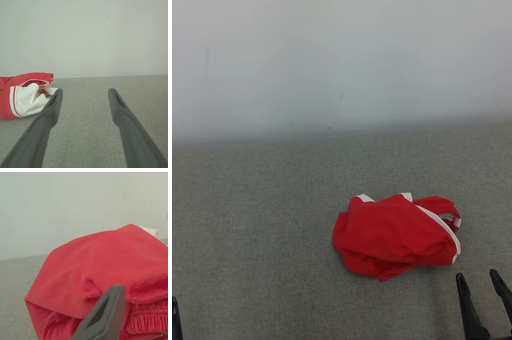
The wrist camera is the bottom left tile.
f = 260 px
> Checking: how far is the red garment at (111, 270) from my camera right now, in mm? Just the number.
194
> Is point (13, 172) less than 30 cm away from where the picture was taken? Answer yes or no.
No.
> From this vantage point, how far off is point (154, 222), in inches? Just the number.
25.6
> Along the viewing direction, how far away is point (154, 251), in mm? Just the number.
202
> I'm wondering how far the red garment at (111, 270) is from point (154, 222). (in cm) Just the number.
49.1
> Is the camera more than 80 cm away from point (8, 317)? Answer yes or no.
No.
